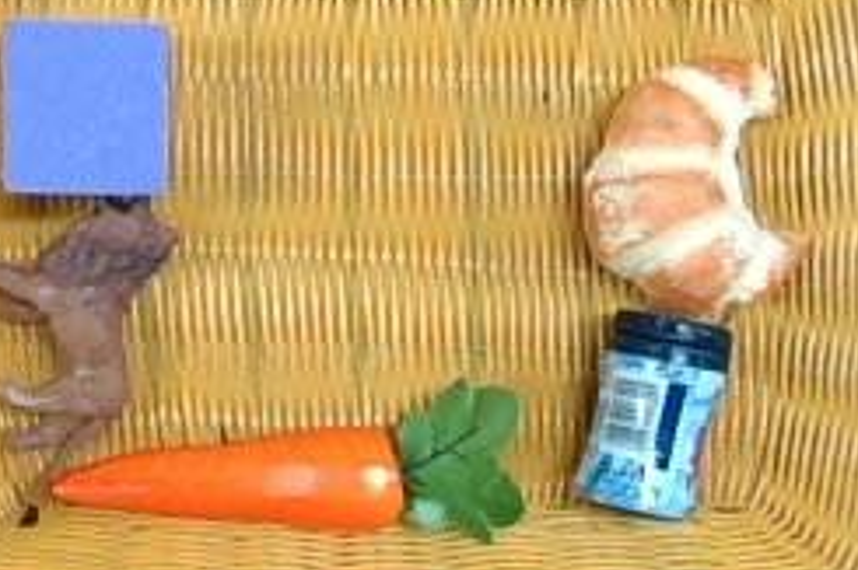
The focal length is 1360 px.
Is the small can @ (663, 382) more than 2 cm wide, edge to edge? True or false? True
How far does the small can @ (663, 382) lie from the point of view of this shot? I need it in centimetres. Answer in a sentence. Seen from the camera, the small can @ (663, 382) lies at a depth of 52.3 cm.
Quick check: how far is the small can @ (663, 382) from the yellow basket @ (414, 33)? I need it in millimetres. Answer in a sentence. The 3D distance between the small can @ (663, 382) and the yellow basket @ (414, 33) comes to 172 mm.
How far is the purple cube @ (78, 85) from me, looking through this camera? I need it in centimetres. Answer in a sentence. Looking through the camera, the purple cube @ (78, 85) is about 48.4 cm away.
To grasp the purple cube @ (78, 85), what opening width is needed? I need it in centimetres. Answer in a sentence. To fit around the purple cube @ (78, 85), the fingers should spread 5.9 cm.
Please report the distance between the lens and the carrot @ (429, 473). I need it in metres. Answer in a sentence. The carrot @ (429, 473) is at a depth of 0.542 m.
